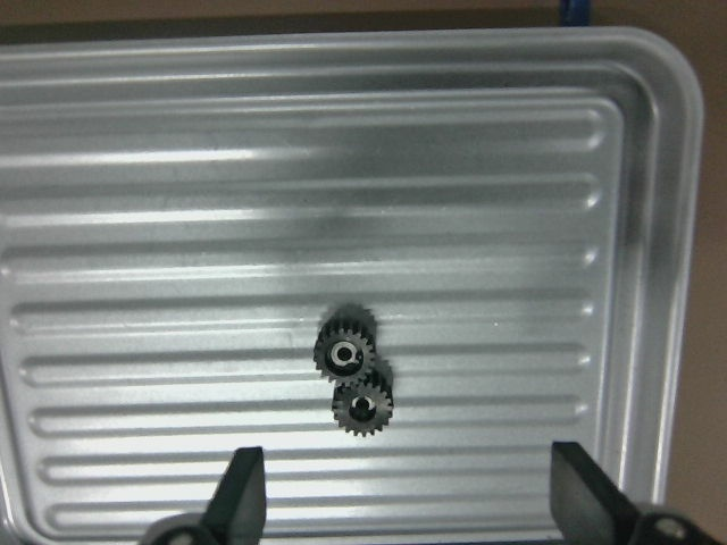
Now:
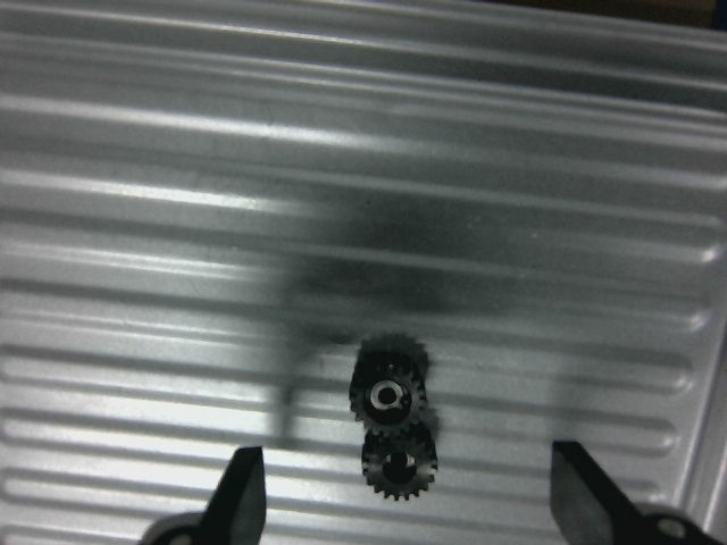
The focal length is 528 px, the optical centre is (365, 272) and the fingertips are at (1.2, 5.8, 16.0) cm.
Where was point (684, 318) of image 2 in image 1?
[576, 258]
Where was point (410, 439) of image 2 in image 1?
[367, 385]
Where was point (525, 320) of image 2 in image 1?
[448, 278]
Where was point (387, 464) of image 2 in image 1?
[353, 409]
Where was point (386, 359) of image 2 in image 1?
[339, 324]
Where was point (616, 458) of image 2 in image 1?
[542, 379]
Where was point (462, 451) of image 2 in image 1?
[416, 391]
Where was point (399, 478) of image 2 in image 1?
[363, 417]
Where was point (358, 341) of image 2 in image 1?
[317, 314]
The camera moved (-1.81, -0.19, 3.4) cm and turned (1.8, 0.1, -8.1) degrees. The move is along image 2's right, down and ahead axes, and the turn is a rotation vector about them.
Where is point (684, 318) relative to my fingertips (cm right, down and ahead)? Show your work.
Same point in image 1: (576, 258)
Lens distortion: small
With the camera's turn undone = (576, 258) rotated by (-1.8, -0.1, 8.1) degrees = (574, 304)
Shift in x = 574 - 684 = -110 px
Pixels from centre = 574 - 365 = 209 px
Depth = (focal length * move right - pixels from centre * move ahead) / shift = (528 * (-1.81) - 209 * 3.4) / (-110) = (-955.68 - 710.6) / (-110) = -1666.28 / (-110) = 15.1 cm
Right of the camera = (x - centre x) * depth / focal length = (684 - 365) * 15.1 / 528 = 9.1 cm
Down from the camera = (y - centre y) * depth / focal length = (318 - 272) * 15.1 / 528 = 1.3 cm
Offset = (right, down, depth) - fingertips = (9.1, 1.3, 15.1) - (1.2, 5.8, 16.0) = (7.9, -4.5, -0.9) cm
Between the fingers? no
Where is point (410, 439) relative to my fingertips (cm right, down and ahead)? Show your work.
Same point in image 1: (367, 385)
Lens distortion: small
With the camera's turn undone = (367, 385) rotated by (-1.8, -0.1, 8.1) degrees = (349, 401)
Shift in x = 349 - 410 = -61 px
Pixels from centre = 349 - 365 = -16 px
Depth = (focal length * move right - pixels from centre * move ahead) / shift = (528 * (-1.81) - (-16) * 3.4) / (-61) = (-955.68 - (-54.4)) / (-61) = -901.28 / (-61) = 14.8 cm
Right of the camera = (x - centre x) * depth / focal length = (410 - 365) * 14.8 / 528 = 1.3 cm
Down from the camera = (y - centre y) * depth / focal length = (439 - 272) * 14.8 / 528 = 4.7 cm
Offset = (right, down, depth) - fingertips = (1.3, 4.7, 14.8) - (1.2, 5.8, 16.0) = (0.1, -1.1, -1.2) cm
Between the fingers? maybe
